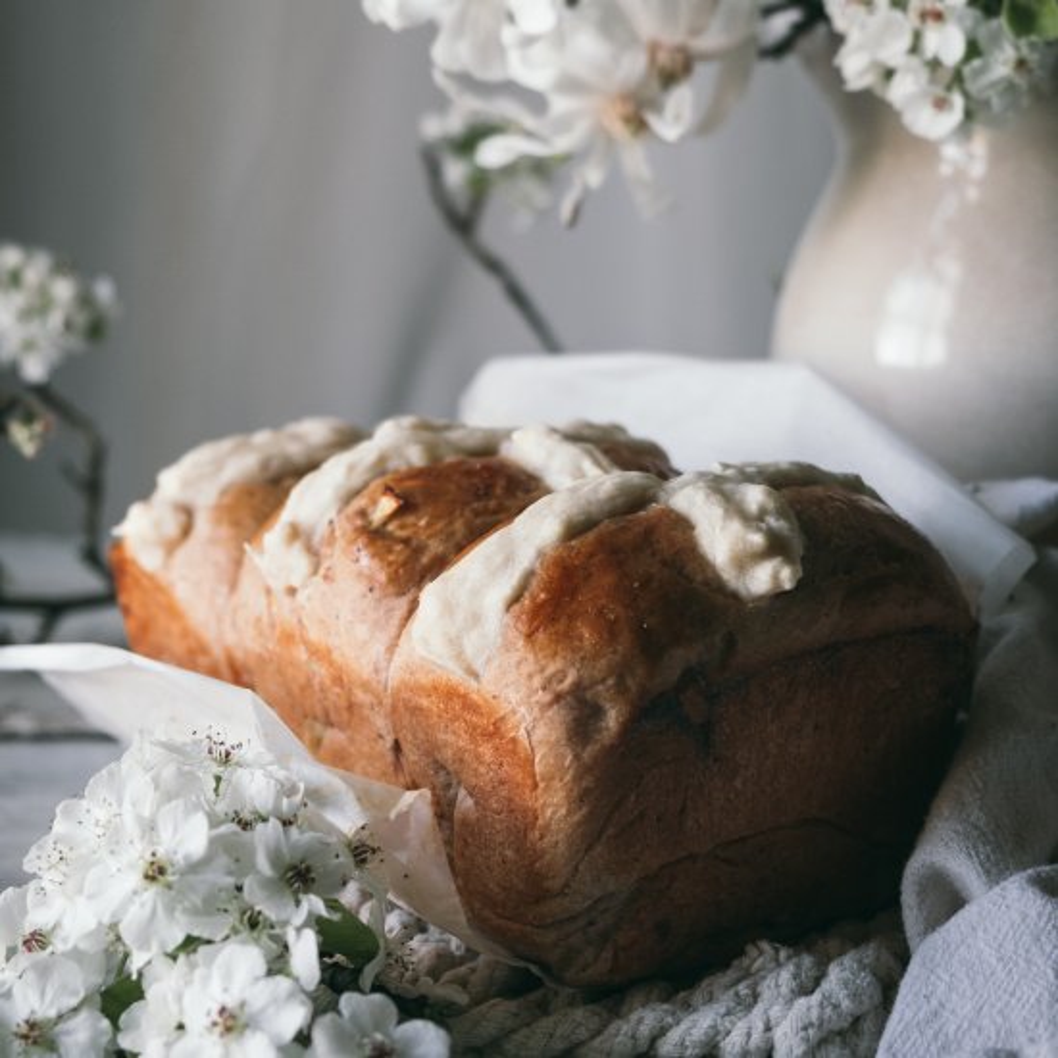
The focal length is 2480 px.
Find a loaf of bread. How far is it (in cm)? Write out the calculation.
Location: (576, 668)
Opposite edges: (125, 524), (933, 783)
Size in pixels = √((933 - 125)² + (783 - 524)²) = 848 px
Real size ≈ 19.1 cm
Depth = focal length × real size / size in pixels = 2480 × 19.1 / 848 = 55.9 cm
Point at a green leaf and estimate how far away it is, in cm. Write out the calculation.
Location: (345, 935)
Opposite edges: (318, 918), (372, 958)
Size in pixels = √((372 - 318)² + (958 - 918)²) = 67 px
Real size ≈ 1.4 cm
Depth = focal length × real size / size in pixels = 2480 × 1.4 / 67 = 51.8 cm
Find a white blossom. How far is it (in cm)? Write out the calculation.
Location: (295, 872)
Opposite edges: (247, 881), (351, 862)
Size in pixels = √((351 - 247)² + (881 - 862)²) = 106 px
Real size ≈ 2.1 cm
Depth = focal length × real size / size in pixels = 2480 × 2.1 / 106 = 49.1 cm
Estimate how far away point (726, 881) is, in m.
0.556
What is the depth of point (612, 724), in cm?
52.2
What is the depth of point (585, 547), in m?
0.545
